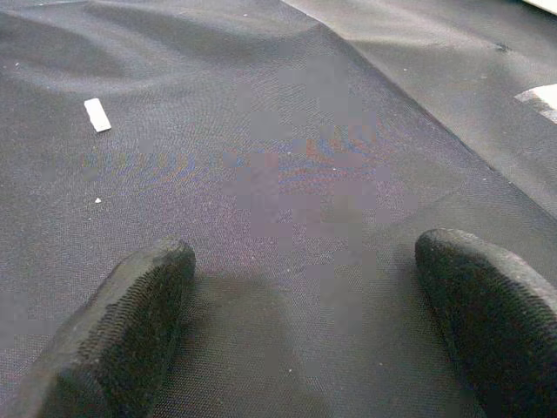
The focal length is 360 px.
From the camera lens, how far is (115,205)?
12.3 cm

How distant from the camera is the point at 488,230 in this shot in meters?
0.120

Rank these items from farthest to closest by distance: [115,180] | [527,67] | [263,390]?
1. [527,67]
2. [115,180]
3. [263,390]

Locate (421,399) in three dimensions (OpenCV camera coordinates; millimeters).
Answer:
(34, 47, 86)

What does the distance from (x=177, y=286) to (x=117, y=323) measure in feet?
0.069

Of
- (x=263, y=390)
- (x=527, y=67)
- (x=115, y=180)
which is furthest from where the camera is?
(x=527, y=67)

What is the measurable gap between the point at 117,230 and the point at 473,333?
0.349 feet

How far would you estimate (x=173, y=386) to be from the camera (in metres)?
0.084

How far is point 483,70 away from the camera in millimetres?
179

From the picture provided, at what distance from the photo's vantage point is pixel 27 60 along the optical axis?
172 millimetres

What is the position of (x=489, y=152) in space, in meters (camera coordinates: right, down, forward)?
(0.084, -0.021, 0.144)

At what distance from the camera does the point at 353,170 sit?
0.137 meters

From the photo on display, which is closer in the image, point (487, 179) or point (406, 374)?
point (406, 374)

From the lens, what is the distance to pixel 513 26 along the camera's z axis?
0.211 m

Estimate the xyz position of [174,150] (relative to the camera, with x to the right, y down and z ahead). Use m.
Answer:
(-0.042, -0.022, 0.140)

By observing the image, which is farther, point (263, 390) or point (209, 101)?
point (209, 101)

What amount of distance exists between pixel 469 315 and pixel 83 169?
13.4cm

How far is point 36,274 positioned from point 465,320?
11.9 cm

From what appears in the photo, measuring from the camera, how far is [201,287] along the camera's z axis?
105 millimetres

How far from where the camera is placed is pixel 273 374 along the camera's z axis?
90mm

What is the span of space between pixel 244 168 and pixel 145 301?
0.075 metres

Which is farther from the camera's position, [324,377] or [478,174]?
[478,174]

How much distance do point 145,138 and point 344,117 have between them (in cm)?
8.5
